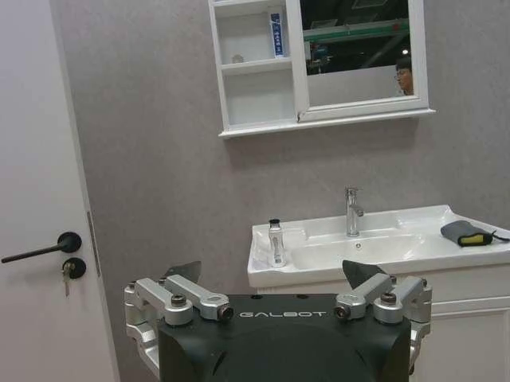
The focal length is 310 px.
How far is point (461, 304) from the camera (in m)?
0.872
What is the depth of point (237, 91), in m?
1.254
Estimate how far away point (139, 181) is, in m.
1.313
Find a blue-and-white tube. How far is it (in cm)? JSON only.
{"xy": [275, 34], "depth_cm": 118.6}
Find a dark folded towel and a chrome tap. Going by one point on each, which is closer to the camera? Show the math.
Dark folded towel: at (466, 232), depth: about 97.5 cm
Chrome tap: at (352, 210), depth: about 122.5 cm
Depths: 97.5 < 122.5
Closer to the camera: dark folded towel
